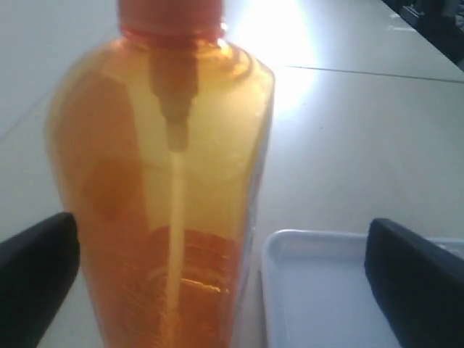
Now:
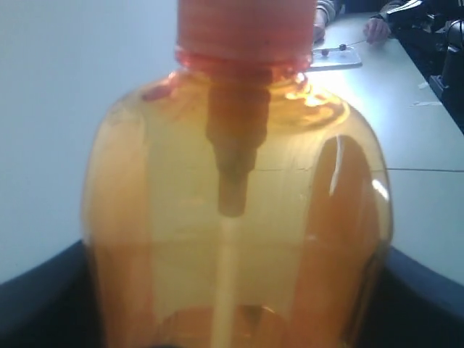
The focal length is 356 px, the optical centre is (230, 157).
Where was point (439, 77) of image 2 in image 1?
[413, 7]
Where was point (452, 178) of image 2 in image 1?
[442, 84]
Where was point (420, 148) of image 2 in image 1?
[404, 60]
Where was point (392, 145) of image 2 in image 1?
[376, 56]
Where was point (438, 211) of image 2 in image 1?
[436, 108]
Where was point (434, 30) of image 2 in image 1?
out of view
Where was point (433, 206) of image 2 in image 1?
[430, 105]
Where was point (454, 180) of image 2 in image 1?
[444, 85]
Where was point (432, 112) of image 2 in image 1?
[408, 35]
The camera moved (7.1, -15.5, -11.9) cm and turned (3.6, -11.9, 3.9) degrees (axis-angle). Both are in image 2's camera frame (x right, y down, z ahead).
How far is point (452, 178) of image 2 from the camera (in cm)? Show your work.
Same point in image 1: (442, 84)
Lens distortion: small
Without the rotation = (442, 84) rotated by (-3.6, 11.9, -3.9) degrees = (548, 78)
Shift in y = 78 - 178 = -100 px
Pixels from centre = 78 - 157 = -79 px
Depth = (focal length * move down - pixels from centre * move ahead) / shift = (356 * (-15.5) - (-79) * (-11.9)) / (-100) = (-5518 - 940.1) / (-100) = -6458.1 / (-100) = 64.6 cm
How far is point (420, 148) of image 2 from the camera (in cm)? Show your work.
Same point in image 1: (404, 60)
Lens distortion: small
Without the rotation = (404, 60) rotated by (-3.6, 11.9, -3.9) degrees = (496, 57)
Shift in y = 57 - 148 = -91 px
Pixels from centre = 57 - 157 = -100 px
Depth = (focal length * move down - pixels from centre * move ahead) / shift = (356 * (-15.5) - (-100) * (-11.9)) / (-91) = (-5518 - 1190) / (-91) = -6708 / (-91) = 73.7 cm
